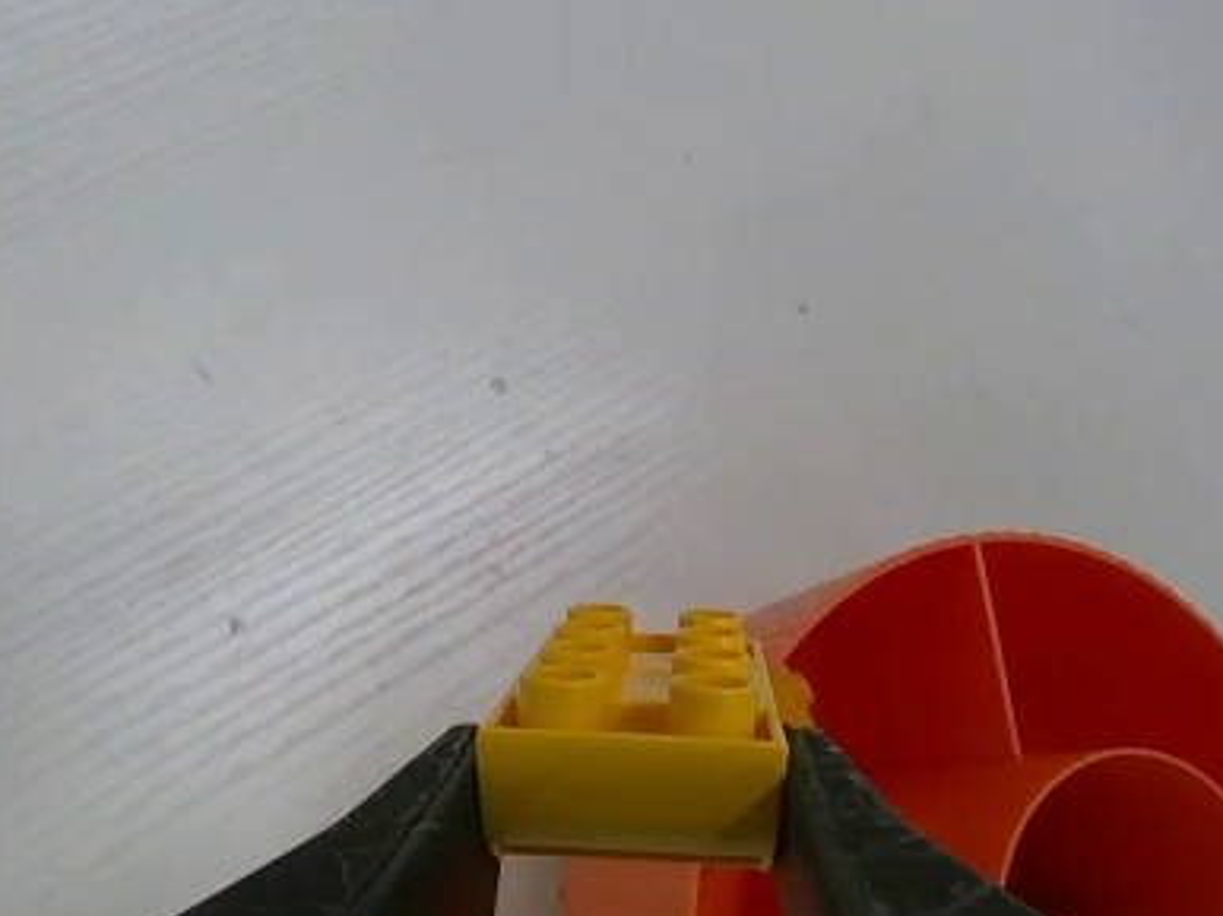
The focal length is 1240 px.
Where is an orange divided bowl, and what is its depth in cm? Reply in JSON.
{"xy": [1012, 759], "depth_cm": 23.1}
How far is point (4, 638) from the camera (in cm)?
25.4
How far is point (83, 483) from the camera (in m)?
0.265
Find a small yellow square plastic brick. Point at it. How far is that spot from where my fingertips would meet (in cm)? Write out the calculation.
Where the fingertips would meet: pixel (631, 755), depth ~ 14.9 cm
Small yellow square plastic brick: pixel (632, 743), depth ~ 12.4 cm
Ahead = object depth - fingertip depth = 12.4 - 14.9 = -2.5 cm
Right of the fingertips ~ 0.1 cm
Down from the fingertips ~ -0.4 cm
Distance = sqrt(ahead**2 + right**2 + down**2) = sqrt((-2.5)**2 + 0.1**2 + (-0.4)**2) = 2.5 cm
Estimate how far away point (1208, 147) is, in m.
0.421
